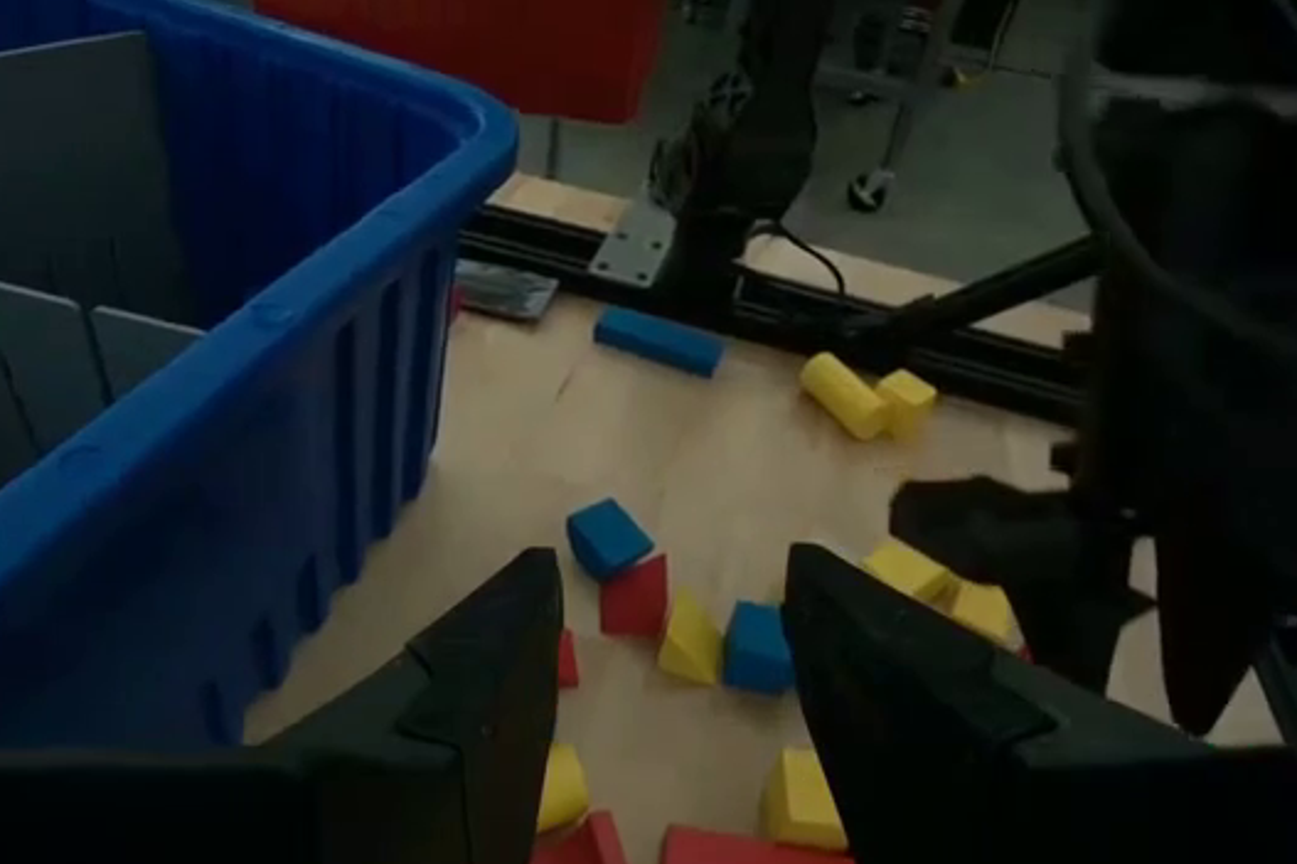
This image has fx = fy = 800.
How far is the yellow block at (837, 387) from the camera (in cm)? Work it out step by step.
Physical size: about 6.7 cm
Opposite edges: (809, 361), (880, 429)
Apparent size = sqrt((880 - 809)^2 + (429 - 361)^2) = 98 px
Distance = focal length * physical size / apparent size = 800 * 6.7 / 98 = 54.7 cm
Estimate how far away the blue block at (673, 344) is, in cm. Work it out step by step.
Physical size: about 9.2 cm
Opposite edges: (598, 320), (719, 360)
Apparent size = sqrt((719 - 598)^2 + (360 - 320)^2) = 127 px
Distance = focal length * physical size / apparent size = 800 * 9.2 / 127 = 58.0 cm
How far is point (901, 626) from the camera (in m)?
0.080
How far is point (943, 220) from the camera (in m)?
2.569
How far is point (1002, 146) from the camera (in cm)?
316.5
